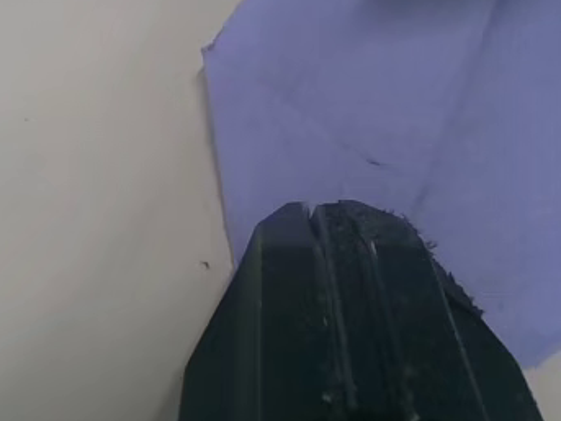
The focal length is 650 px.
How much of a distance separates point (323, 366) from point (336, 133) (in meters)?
0.055

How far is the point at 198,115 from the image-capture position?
110 millimetres

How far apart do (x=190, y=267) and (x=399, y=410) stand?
48 mm

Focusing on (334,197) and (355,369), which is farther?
(334,197)

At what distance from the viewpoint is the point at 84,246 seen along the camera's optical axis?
0.100 meters

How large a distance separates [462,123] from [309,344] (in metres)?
0.060

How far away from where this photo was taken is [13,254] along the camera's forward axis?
100 millimetres

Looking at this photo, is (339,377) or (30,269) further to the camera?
(30,269)

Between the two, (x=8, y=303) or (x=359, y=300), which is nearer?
(x=359, y=300)

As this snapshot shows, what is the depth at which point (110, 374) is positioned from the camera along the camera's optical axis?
0.300ft

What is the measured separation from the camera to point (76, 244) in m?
0.100

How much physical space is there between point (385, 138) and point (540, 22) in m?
0.037

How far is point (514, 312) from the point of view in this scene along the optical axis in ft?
0.313

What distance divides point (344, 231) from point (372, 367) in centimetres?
2.0

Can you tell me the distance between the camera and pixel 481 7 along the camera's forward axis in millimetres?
115

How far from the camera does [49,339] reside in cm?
9.4

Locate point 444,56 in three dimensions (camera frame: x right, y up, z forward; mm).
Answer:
(29, 27, 112)

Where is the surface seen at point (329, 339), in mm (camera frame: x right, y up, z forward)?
(5, -12, 62)

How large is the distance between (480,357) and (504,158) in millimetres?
50

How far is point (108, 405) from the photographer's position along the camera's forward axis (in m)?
0.090

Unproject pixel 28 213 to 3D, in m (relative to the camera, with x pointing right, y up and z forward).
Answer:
(-0.040, 0.000, 0.103)
